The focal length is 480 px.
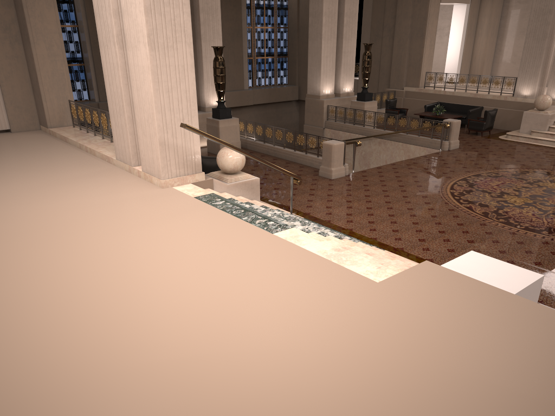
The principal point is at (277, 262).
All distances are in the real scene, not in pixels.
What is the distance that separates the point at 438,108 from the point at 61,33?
1228 centimetres

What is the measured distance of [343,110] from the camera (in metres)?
16.5

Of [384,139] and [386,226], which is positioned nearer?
[386,226]

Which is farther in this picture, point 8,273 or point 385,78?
point 385,78

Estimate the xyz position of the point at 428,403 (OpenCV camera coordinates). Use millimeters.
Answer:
(946, 884, 2992)

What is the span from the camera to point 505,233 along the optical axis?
8.12m

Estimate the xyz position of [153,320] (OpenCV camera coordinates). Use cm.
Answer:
(-101, 47, 387)

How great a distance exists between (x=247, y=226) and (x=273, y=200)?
412 cm

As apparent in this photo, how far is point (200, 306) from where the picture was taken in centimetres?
408

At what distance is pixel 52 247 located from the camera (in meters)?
5.21

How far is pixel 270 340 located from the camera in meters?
3.61

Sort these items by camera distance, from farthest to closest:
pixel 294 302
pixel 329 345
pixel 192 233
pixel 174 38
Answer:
pixel 174 38 → pixel 192 233 → pixel 294 302 → pixel 329 345

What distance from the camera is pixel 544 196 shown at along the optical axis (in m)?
9.98

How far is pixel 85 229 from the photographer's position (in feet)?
18.6

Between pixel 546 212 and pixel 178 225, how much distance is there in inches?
282

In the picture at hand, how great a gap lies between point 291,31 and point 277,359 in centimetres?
2385

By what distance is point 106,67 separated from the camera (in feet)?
25.0

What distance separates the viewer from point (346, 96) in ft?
58.7

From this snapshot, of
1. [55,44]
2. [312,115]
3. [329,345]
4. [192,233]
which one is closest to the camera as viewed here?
[329,345]

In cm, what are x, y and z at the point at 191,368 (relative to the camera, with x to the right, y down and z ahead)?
(-60, 73, 332)

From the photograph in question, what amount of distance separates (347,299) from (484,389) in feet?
4.56

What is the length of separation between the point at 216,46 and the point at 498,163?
797 centimetres
